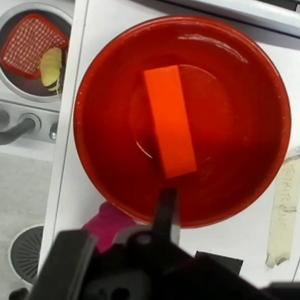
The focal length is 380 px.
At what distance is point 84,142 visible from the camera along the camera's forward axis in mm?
288

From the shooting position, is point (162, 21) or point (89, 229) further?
point (89, 229)

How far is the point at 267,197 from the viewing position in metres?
0.344

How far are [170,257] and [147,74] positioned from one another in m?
0.217

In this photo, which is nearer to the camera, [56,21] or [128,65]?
[128,65]

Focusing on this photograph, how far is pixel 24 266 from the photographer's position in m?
1.329

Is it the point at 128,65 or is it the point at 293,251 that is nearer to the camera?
the point at 128,65

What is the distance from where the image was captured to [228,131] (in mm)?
327

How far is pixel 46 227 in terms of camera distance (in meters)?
0.363

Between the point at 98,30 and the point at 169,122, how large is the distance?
0.302ft

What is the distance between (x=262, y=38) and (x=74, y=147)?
0.186 meters

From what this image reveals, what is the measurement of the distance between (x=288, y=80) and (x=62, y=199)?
226 mm

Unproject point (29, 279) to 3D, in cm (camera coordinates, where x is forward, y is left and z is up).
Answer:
(134.2, 39.5, -43.2)

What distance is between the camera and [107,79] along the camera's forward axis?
0.293 m

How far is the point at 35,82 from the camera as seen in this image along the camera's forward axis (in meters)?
0.734

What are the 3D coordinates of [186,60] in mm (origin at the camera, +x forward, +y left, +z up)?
(313, -31, 73)

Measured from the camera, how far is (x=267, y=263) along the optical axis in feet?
1.183
